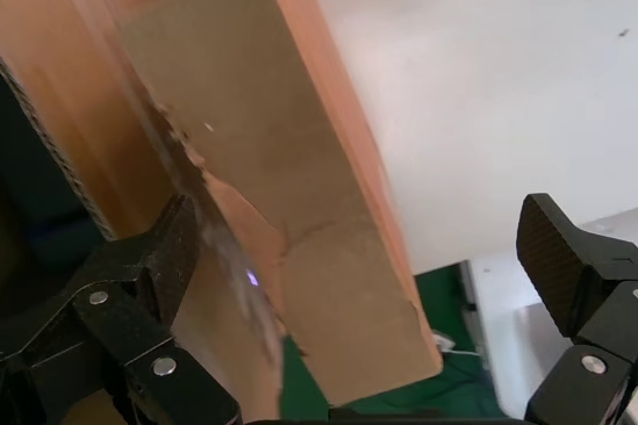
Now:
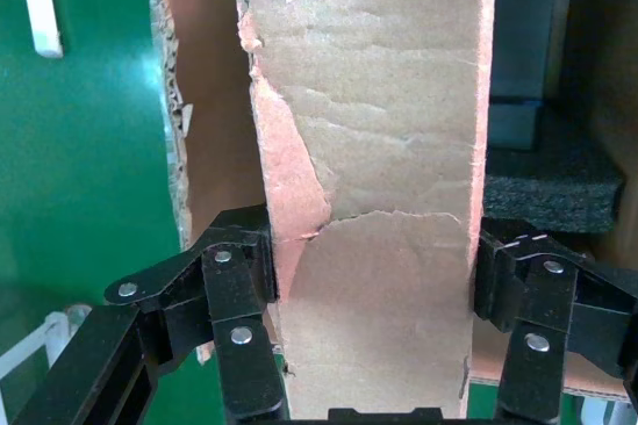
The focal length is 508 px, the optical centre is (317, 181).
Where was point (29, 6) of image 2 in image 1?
out of view
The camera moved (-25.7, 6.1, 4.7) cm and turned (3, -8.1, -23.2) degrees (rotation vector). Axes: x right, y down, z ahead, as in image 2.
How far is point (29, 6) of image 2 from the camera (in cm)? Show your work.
Match in image 1: out of view, so can't triangulate
Estimated depth ≈ 128.2 cm
